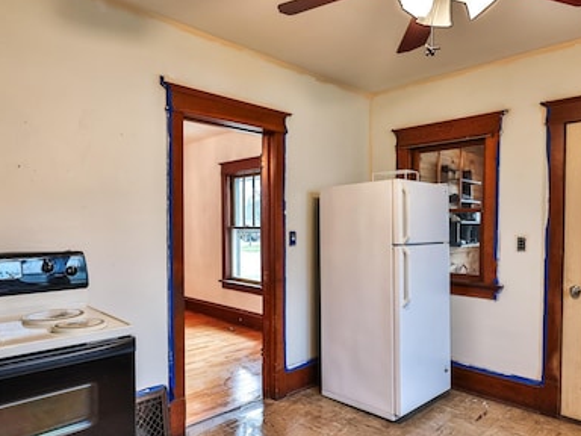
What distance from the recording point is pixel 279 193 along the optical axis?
3226mm

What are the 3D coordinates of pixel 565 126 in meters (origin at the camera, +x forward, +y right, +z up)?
(2.93, 1.83, 0.60)

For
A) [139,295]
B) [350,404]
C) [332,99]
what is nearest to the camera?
[139,295]

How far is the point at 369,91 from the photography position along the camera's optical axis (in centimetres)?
393

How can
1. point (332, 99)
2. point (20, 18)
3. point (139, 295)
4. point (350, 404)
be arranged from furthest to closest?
1. point (332, 99)
2. point (350, 404)
3. point (139, 295)
4. point (20, 18)

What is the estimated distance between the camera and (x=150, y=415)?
95.2 inches

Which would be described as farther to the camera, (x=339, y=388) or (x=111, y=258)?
(x=339, y=388)

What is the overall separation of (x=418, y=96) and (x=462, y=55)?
60 cm

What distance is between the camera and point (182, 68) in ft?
8.71

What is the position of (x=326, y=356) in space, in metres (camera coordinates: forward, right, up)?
(3.23, 0.27, -1.06)

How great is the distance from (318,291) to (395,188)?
3.81ft

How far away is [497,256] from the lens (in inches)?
127

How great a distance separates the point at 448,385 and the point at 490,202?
142 cm

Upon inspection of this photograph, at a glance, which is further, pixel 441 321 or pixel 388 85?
pixel 388 85

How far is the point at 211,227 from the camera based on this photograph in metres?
6.02

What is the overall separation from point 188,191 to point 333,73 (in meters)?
3.49

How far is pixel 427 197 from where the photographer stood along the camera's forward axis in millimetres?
3020

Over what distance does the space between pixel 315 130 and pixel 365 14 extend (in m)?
1.12

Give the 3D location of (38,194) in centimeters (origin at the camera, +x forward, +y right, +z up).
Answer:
(207, -122, 11)

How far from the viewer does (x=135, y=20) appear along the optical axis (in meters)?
2.45

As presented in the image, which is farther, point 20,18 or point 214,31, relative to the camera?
point 214,31

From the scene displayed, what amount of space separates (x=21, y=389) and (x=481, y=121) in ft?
10.7

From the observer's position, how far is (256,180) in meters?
5.55
